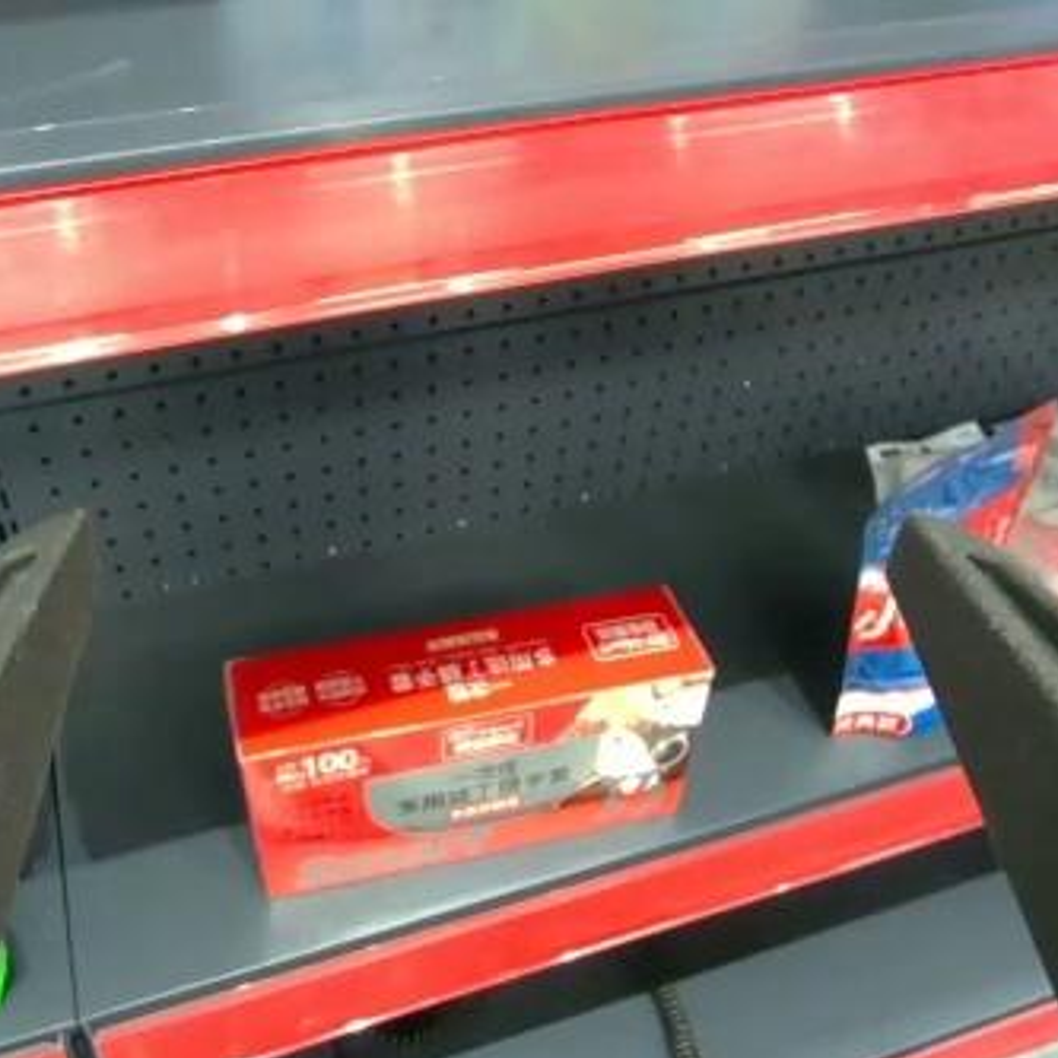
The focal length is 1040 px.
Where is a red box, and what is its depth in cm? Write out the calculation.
Pixel: (481, 735)
Edge pixels: (243, 781), (707, 688)
Size in the image = sqrt((707 - 243)^2 + (781 - 688)^2) = 473 px
True size: about 23.7 cm
Depth = focal length * true size / size in the image = 1040 * 23.7 / 473 = 52.1 cm
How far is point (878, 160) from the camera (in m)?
0.291
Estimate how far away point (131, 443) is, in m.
0.678
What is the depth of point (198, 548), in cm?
74.8
